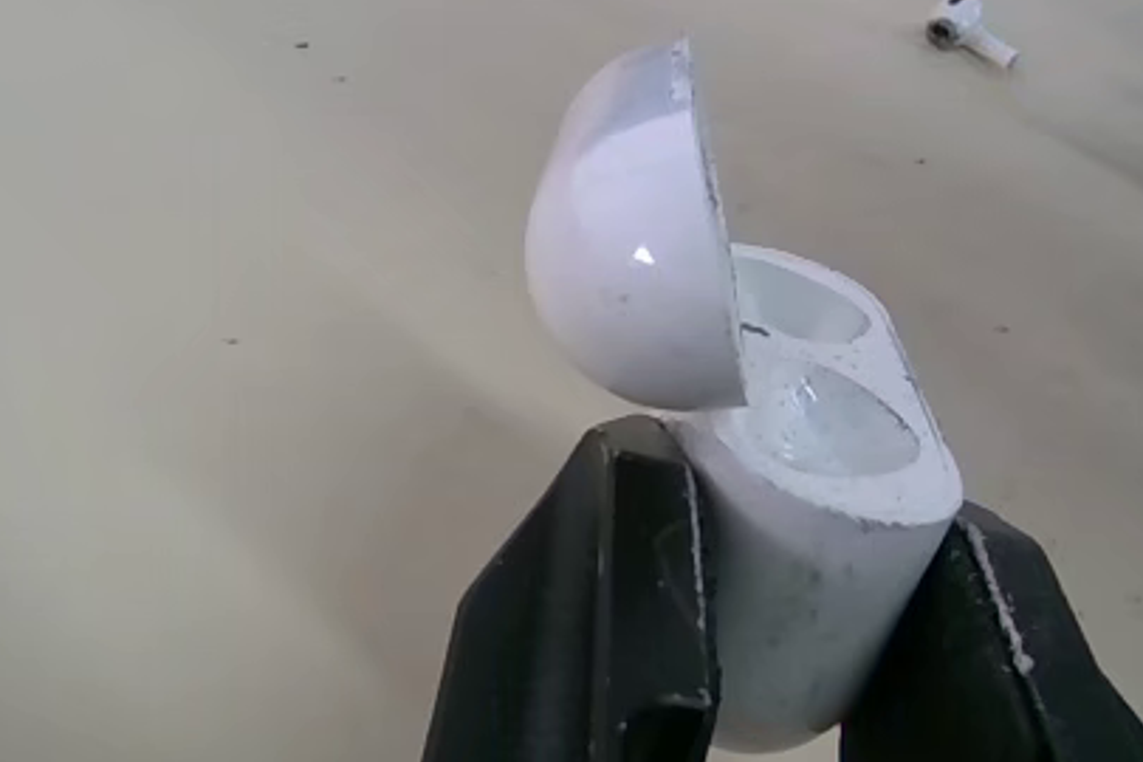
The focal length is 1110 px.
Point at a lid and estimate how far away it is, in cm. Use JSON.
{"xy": [630, 269], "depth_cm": 7.0}
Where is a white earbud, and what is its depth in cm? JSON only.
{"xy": [958, 26], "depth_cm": 30.1}
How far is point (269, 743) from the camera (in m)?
0.109
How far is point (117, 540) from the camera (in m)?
0.120
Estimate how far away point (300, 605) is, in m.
0.121
